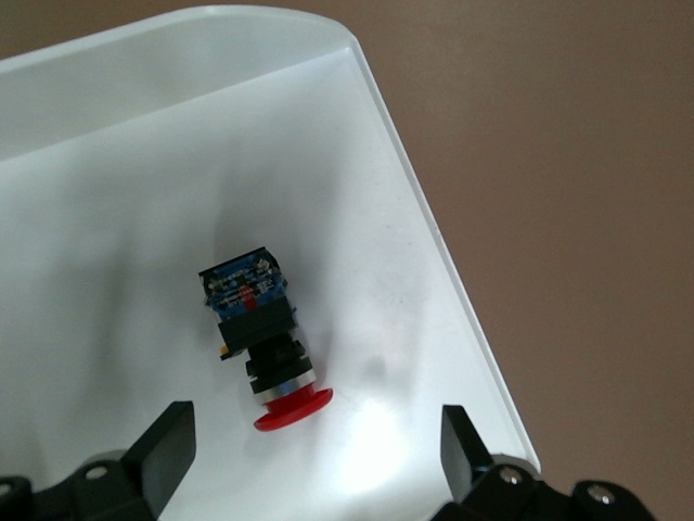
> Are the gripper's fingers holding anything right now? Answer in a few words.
No, they're empty.
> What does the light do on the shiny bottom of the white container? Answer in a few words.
It makes a bright glare spot.
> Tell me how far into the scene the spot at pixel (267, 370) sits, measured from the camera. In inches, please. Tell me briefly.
About 7 in from the camera.
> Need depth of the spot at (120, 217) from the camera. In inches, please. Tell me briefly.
Approximately 9 in.
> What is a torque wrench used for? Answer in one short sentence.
It tightens bolts or nuts to a set torque.
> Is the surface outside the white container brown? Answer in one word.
Yes
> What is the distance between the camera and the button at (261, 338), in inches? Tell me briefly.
7 in, roughly.
